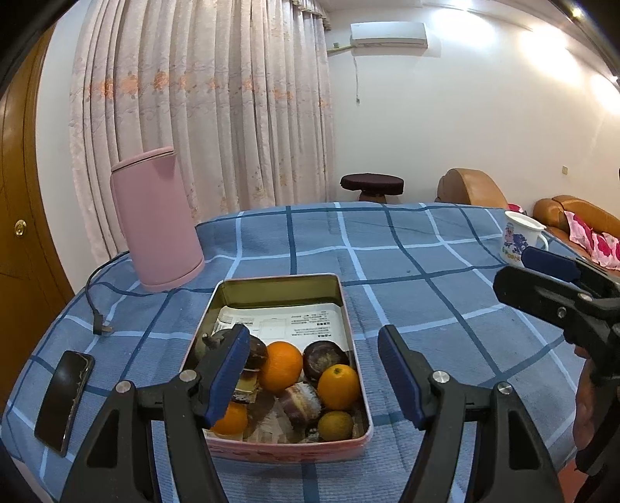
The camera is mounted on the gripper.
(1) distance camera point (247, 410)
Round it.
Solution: 18 cm.
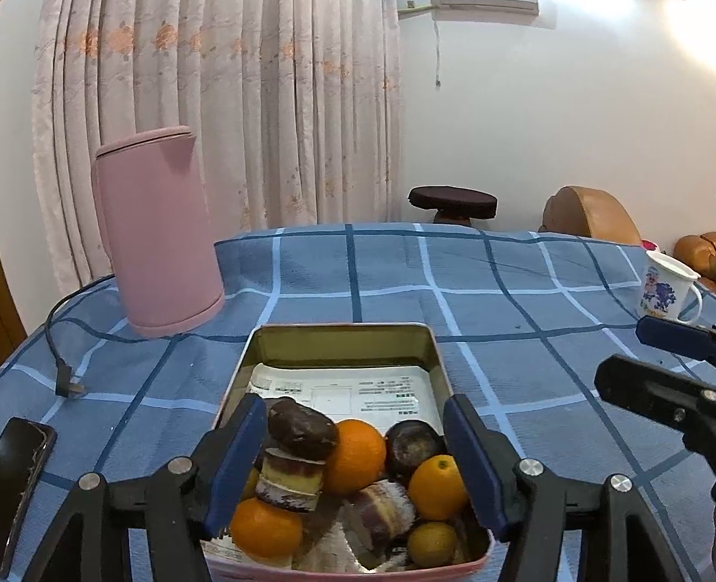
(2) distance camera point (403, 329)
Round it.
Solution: 28 cm.
